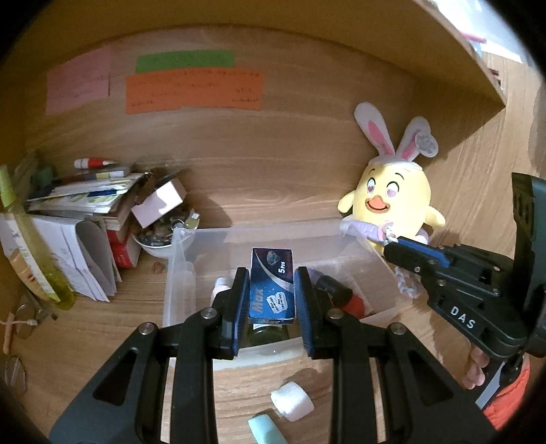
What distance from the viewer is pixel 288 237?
0.292 meters

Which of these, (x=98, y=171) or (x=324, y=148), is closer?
(x=98, y=171)

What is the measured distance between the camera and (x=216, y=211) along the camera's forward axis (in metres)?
0.365

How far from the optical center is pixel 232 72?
242 mm

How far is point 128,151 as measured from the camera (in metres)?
0.259

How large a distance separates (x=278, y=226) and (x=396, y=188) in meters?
0.199

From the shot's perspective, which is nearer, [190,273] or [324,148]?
[190,273]

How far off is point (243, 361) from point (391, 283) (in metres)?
0.194

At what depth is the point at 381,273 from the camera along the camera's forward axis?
0.242 m

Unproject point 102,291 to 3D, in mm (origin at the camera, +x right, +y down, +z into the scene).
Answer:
(-219, 91, 193)

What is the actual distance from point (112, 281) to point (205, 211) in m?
0.199

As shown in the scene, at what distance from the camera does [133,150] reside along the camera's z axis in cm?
26.1

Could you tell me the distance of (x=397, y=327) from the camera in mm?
64

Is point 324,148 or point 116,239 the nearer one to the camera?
point 116,239

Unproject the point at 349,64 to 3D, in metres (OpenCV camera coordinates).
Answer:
(0.130, -0.264, 0.265)

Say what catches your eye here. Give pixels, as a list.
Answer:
- cord [406,283]
- green bottle [30,239]
- clear plastic bin [202,239]

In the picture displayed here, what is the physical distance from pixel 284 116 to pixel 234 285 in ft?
0.932

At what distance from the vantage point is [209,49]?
210 mm
